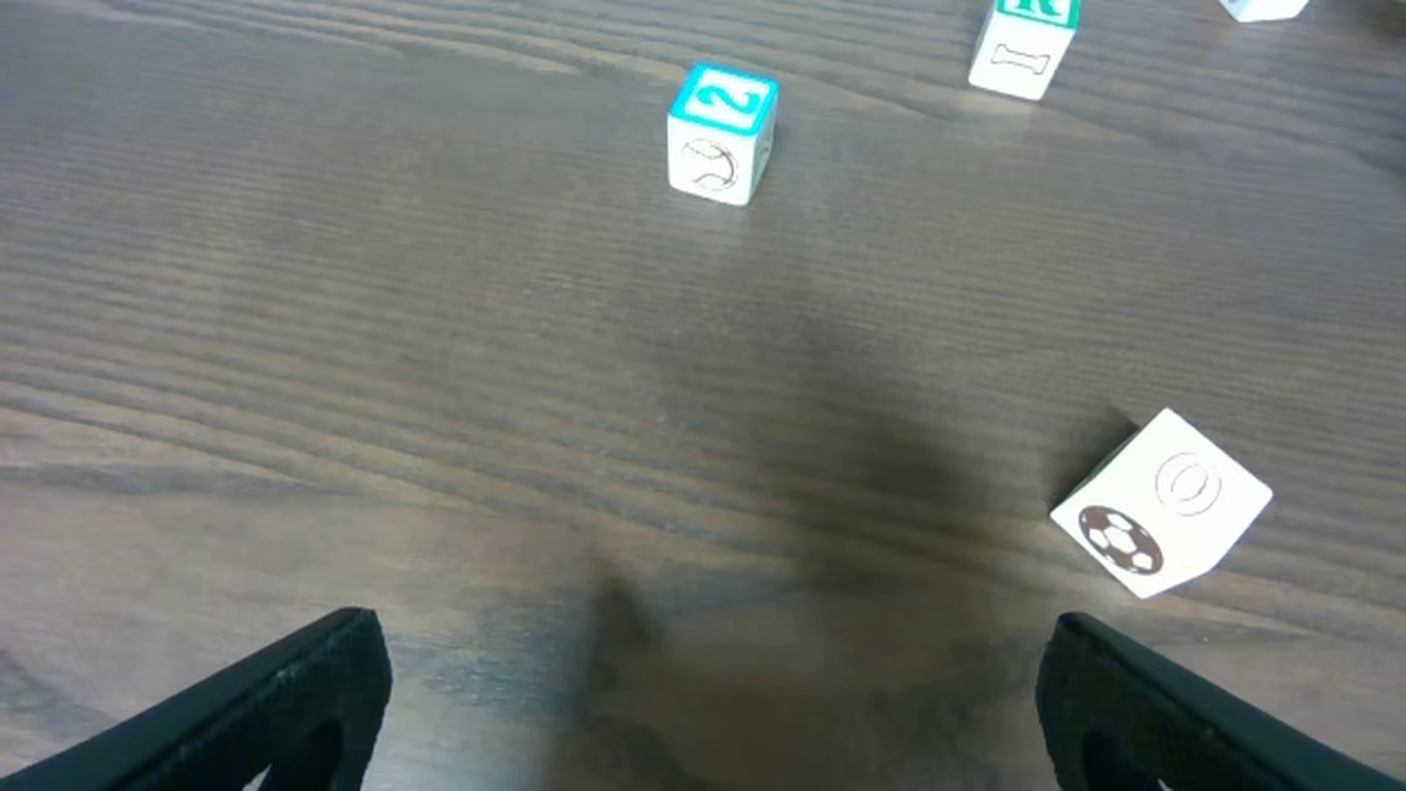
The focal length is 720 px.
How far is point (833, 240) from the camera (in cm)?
24.0
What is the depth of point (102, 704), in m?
0.165
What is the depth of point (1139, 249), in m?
0.242
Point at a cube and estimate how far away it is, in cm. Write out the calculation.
Pixel: (726, 106)
Edges: (704, 195), (734, 71)
Size in the image = √((734 − 704)² + (195 − 71)²) = 128 px
Actual size ≈ 4.0 cm
Distance from the camera = focal length × actual size / size in the image = 720 × 4.0 / 128 = 22.5 cm
